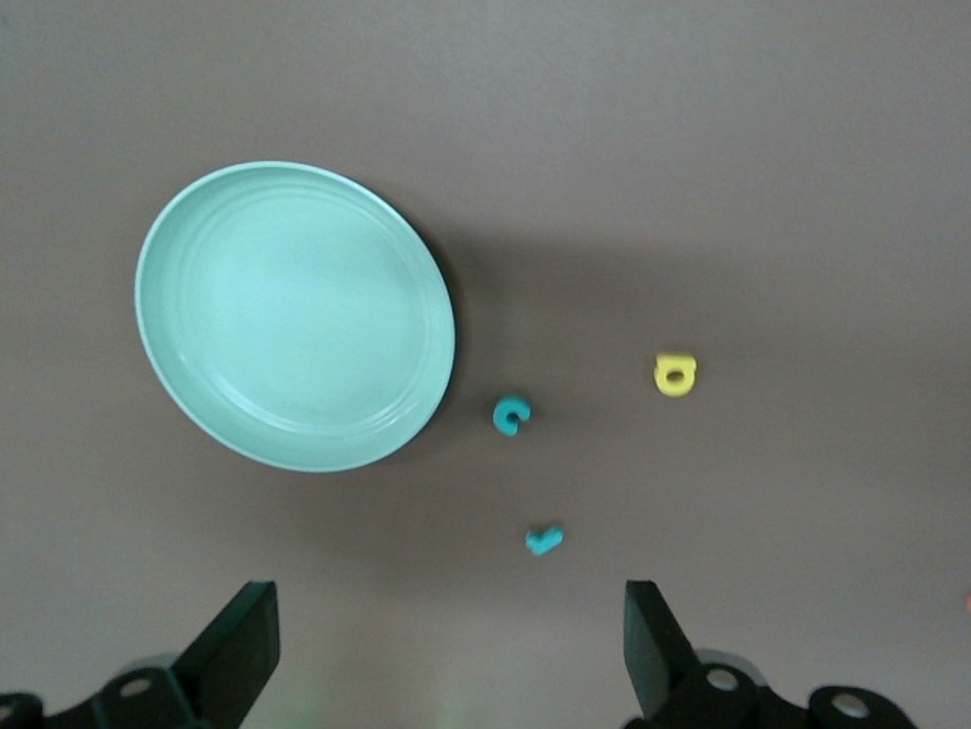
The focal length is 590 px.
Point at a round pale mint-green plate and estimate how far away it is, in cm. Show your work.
Location: (295, 307)
Edges: (175, 197), (414, 435)
Apparent span = √((414 - 175)² + (435 - 197)²) = 337 px
Physical span ≈ 19.6 cm
Distance = focal length × physical span / apparent span = 590 × 19.6 / 337 = 34.3 cm
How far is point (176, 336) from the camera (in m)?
0.38
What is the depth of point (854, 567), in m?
0.43
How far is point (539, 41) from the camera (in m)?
0.31
